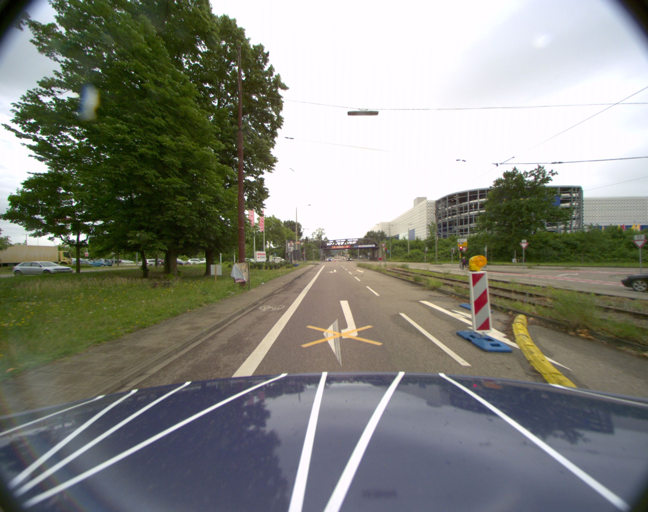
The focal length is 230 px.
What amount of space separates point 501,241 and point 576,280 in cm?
3932

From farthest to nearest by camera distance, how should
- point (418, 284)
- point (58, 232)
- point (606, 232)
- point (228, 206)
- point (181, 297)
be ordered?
1. point (606, 232)
2. point (58, 232)
3. point (228, 206)
4. point (418, 284)
5. point (181, 297)

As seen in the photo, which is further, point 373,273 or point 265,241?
point 265,241

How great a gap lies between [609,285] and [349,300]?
17.0 meters

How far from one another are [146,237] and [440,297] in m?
14.4

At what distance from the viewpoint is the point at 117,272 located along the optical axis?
22214mm

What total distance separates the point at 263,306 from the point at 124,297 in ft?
13.9

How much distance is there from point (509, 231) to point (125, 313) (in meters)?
69.3

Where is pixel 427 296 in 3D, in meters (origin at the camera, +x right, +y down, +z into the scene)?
(4.31, 1.60, 9.60)

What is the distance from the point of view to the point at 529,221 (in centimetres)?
5297

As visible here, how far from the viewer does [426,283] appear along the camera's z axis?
1205cm

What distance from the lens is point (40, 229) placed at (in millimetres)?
19453

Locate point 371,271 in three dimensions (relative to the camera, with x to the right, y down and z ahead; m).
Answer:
(5.07, 1.37, 24.94)

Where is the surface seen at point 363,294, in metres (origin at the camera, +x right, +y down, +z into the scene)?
(1.68, 1.60, 10.10)

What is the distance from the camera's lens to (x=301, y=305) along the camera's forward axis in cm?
807

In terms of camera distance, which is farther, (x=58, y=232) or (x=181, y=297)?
(x=58, y=232)

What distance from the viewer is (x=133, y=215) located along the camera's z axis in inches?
481

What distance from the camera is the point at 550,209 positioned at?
45198mm

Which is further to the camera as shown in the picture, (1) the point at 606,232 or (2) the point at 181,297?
(1) the point at 606,232

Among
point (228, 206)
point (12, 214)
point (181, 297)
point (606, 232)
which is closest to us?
point (181, 297)

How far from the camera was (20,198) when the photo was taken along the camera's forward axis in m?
18.2

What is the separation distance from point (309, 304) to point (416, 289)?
20.8 feet

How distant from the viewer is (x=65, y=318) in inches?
211
